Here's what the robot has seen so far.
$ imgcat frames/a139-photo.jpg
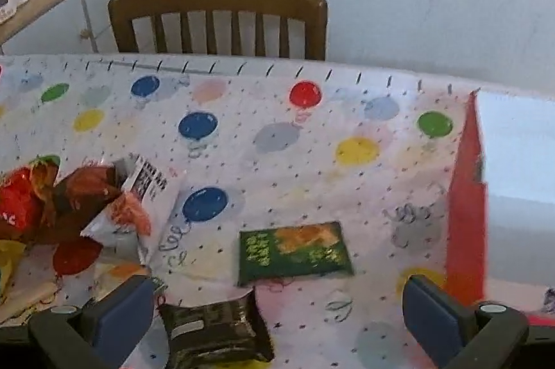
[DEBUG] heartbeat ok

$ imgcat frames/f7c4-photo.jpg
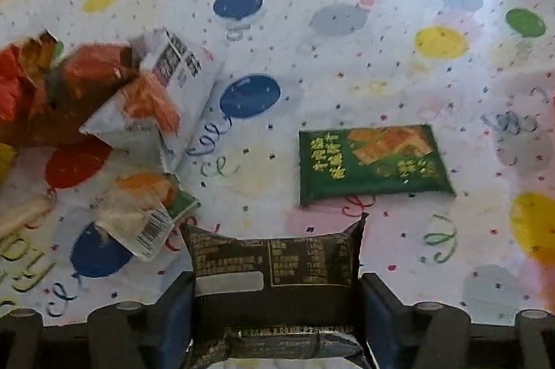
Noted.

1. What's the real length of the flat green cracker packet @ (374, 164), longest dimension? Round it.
About 8 centimetres.
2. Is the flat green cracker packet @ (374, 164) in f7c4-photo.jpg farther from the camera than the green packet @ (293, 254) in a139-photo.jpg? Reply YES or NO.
NO.
